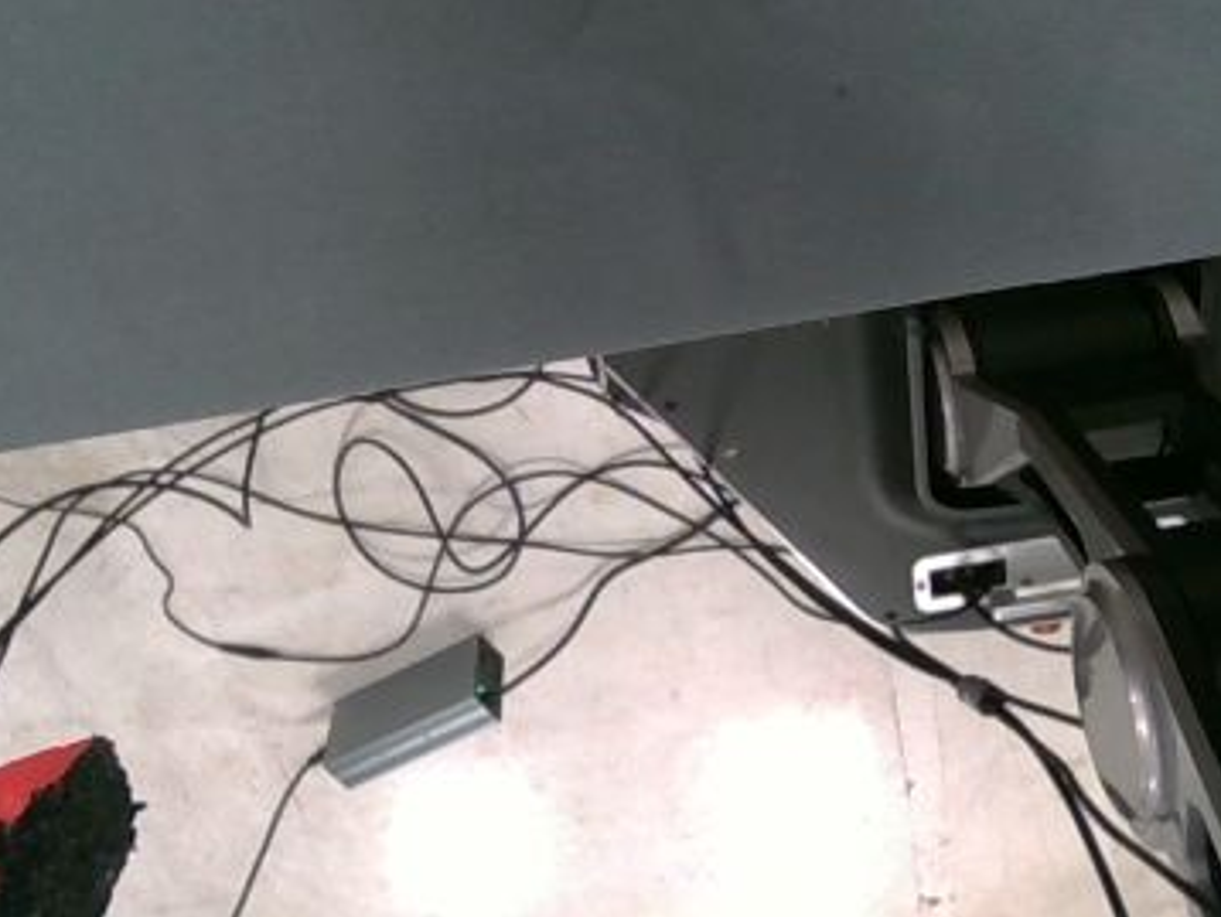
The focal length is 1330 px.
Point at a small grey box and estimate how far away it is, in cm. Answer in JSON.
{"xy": [445, 697], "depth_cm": 130.2}
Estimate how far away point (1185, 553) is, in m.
0.527
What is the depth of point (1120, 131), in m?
0.216
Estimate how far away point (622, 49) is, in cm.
20.4
